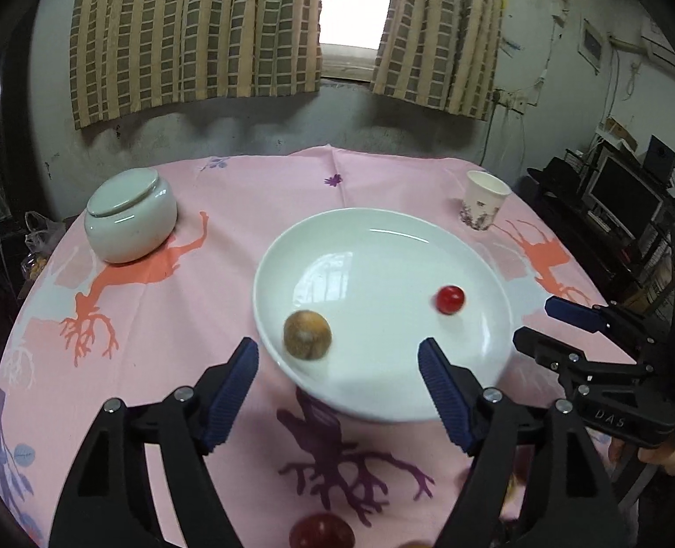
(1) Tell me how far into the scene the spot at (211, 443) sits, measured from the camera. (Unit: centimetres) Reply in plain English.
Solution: The range from the camera to the spot at (211, 443) is 6.2 centimetres.
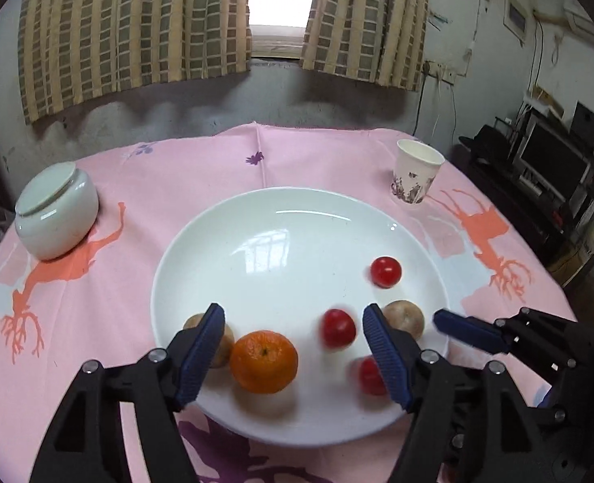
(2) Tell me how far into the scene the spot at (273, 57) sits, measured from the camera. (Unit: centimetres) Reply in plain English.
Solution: The range from the camera to the spot at (273, 57) is 67.9 centimetres.
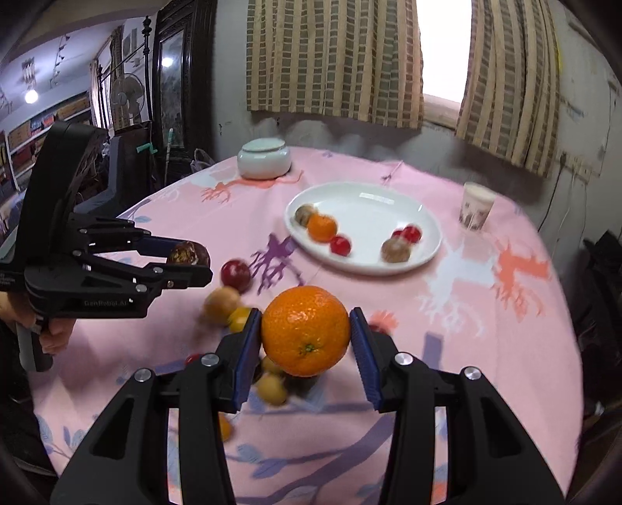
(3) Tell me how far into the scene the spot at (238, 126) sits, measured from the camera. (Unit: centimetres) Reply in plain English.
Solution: The range from the camera to the spot at (238, 126) is 131.8 centimetres.
